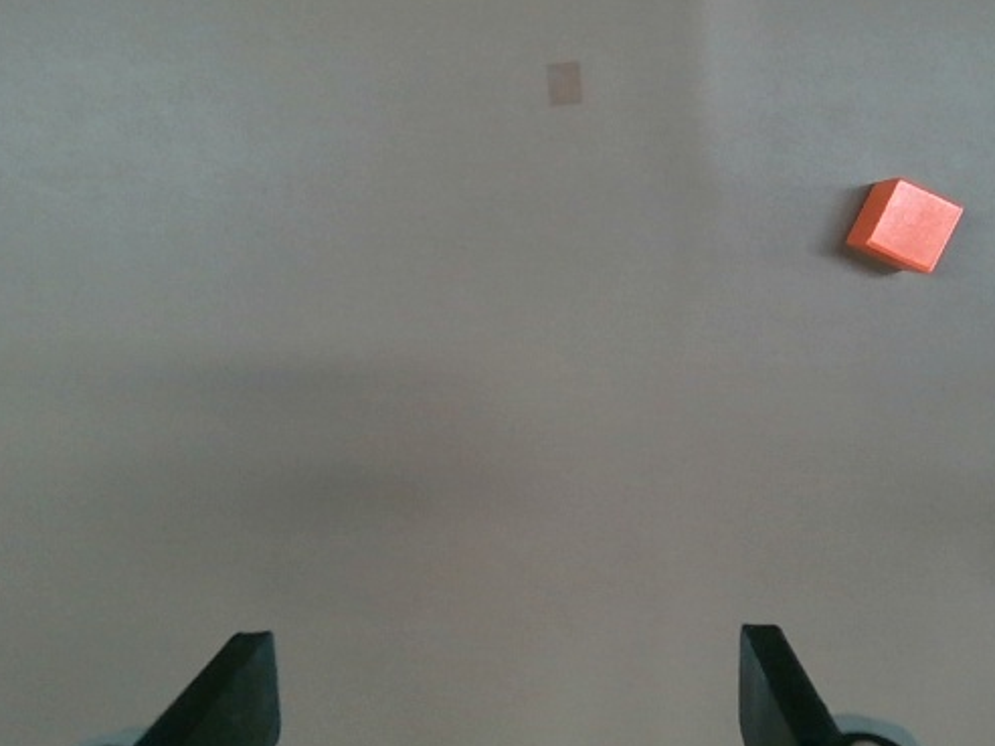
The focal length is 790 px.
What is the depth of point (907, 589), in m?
0.602
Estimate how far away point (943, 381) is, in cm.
57.8
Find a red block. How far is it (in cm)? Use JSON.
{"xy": [905, 225], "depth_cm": 51.9}
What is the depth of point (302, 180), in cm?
57.7
